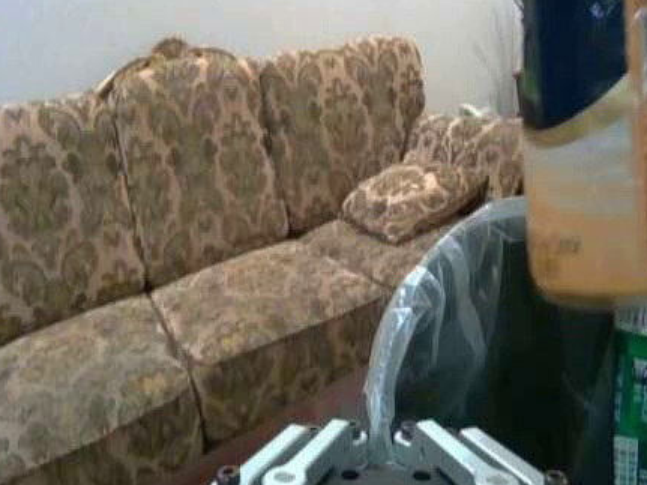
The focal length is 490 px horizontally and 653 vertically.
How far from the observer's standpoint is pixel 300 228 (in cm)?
190.4

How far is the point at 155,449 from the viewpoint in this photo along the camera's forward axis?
1154 mm

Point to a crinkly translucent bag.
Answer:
[427, 323]

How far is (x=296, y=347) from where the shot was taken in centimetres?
129.0

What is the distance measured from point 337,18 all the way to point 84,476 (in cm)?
180.1

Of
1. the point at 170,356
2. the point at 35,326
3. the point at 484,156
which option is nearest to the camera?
the point at 170,356

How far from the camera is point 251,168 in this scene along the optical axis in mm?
1837

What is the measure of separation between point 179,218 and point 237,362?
2.059ft

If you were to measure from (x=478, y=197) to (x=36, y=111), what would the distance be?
4.792 ft

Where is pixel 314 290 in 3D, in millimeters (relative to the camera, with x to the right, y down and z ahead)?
(-24, 103, 1408)

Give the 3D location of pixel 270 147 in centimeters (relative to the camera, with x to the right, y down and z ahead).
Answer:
(-19.9, -27.2, 189.2)

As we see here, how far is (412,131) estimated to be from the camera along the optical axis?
2151 mm

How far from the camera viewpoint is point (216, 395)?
1210 mm

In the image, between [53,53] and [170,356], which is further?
[53,53]

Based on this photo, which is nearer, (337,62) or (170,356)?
(170,356)

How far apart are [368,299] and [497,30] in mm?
1992

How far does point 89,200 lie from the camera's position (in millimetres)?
1599

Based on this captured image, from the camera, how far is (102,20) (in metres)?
1.862
